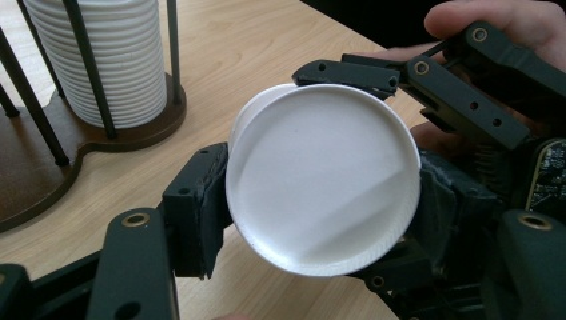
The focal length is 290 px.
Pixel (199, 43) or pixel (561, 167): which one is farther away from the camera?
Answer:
Pixel (199, 43).
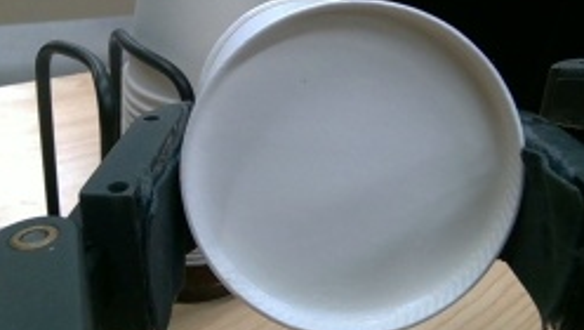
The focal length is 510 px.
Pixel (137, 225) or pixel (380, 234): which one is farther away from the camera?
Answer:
Pixel (380, 234).
